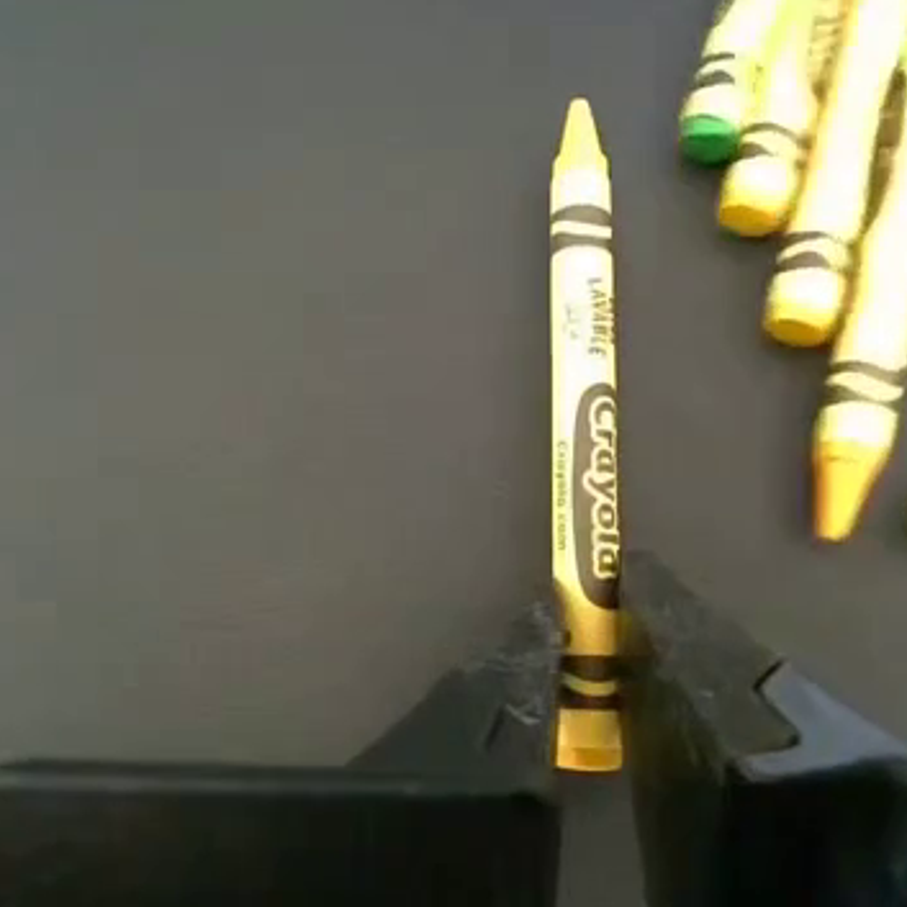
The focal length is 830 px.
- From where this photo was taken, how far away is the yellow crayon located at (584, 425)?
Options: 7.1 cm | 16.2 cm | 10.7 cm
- 10.7 cm
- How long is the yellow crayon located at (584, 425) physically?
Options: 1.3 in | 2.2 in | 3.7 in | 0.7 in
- 3.7 in
